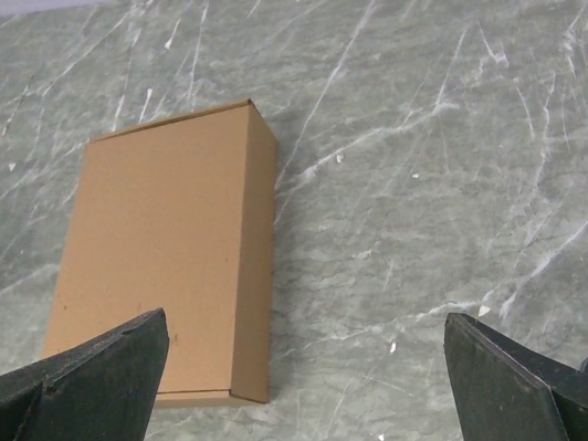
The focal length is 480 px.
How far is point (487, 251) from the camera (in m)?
0.383
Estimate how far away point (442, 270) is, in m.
0.388
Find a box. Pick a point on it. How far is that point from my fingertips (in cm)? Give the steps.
Where the fingertips would meet: pixel (306, 323), depth ≈ 14.9 cm
Box: pixel (170, 226), depth ≈ 40.9 cm
Forward = object depth - fingertip depth = 40.9 - 14.9 = 26.0 cm
Right of the fingertips ≈ -12.6 cm
Down from the fingertips ≈ -5.0 cm
Total distance = √(forward² + right² + down²) = √(26.0² + (-12.6)² + (-5.0)²) = 29.3 cm
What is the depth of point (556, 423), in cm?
7.8
